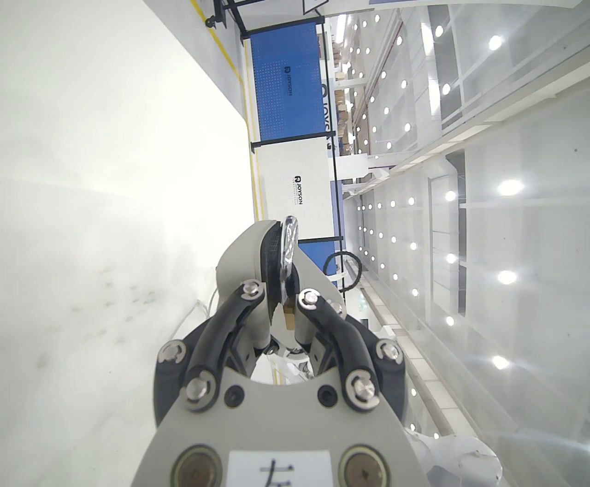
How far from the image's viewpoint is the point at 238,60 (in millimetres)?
2408

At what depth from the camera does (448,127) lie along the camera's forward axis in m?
4.015

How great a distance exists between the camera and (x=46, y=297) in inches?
5.82

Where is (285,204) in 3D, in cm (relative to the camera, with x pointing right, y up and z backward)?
(-1.5, 48.2, -268.7)

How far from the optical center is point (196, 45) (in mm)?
1666

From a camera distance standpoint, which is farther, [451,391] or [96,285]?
[451,391]

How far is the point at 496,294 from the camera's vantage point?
3.590 meters

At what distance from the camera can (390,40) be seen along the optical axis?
4.574 m

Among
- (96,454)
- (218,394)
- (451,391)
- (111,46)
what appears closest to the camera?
(218,394)

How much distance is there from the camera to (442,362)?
4.531 m

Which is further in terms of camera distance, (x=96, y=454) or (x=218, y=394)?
(x=96, y=454)

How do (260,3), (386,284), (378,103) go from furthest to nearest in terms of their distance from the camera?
(386,284)
(378,103)
(260,3)

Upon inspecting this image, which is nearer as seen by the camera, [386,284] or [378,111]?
[378,111]

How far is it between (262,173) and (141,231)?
2581 mm

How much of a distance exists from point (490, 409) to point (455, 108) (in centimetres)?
541.5

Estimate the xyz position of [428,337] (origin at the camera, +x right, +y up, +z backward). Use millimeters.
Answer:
(3274, -2159, -4940)

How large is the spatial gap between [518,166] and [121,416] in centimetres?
498.3

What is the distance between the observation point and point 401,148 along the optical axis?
5.097 metres

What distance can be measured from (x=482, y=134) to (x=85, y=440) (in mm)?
5460

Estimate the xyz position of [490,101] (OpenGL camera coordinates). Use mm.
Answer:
(3210, 2255, -3185)

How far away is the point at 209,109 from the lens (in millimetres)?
412

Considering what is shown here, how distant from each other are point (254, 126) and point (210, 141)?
2.504 metres

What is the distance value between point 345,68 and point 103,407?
24.978ft
